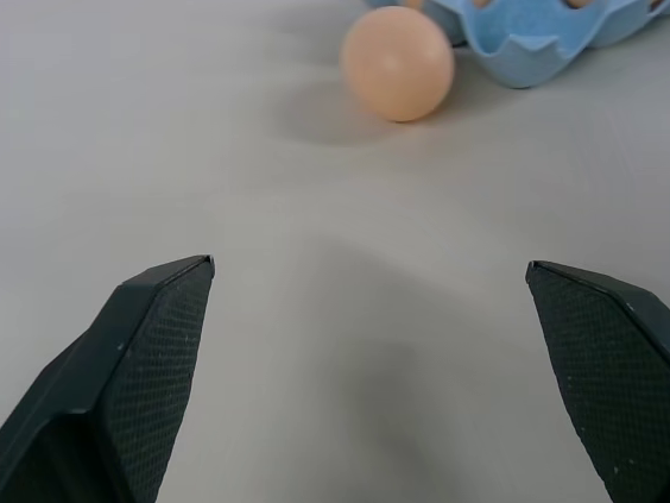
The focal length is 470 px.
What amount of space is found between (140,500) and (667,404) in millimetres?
73

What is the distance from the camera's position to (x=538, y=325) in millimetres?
113

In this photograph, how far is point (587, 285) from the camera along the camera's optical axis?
0.080 m

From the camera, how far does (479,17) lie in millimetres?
190

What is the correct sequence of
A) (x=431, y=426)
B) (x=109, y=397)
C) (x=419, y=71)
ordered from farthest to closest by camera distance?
(x=419, y=71), (x=431, y=426), (x=109, y=397)

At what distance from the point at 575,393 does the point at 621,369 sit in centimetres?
1.5

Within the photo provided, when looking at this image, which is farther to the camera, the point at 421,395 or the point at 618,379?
the point at 421,395

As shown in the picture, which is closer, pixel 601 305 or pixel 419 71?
pixel 601 305

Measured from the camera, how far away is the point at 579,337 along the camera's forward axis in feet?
0.270

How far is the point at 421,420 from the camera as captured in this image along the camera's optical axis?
0.108 metres

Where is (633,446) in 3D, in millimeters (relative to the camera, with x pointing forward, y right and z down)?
(67, 43, 28)

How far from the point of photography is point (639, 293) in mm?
74

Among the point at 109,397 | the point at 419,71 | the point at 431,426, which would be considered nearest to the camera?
the point at 109,397

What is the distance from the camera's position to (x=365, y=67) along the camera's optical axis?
174 mm

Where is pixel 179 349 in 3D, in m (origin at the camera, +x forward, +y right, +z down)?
(0.082, -0.027, 0.017)

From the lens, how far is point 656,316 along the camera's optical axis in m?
0.068

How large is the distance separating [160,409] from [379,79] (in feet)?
0.456

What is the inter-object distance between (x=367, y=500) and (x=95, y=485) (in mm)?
59

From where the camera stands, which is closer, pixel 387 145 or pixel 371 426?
pixel 371 426

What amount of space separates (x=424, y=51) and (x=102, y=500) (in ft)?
0.534

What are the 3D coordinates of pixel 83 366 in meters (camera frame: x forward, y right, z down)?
(0.061, -0.033, 0.015)

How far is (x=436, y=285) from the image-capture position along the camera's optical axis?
13.1 centimetres

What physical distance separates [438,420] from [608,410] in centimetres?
4.1
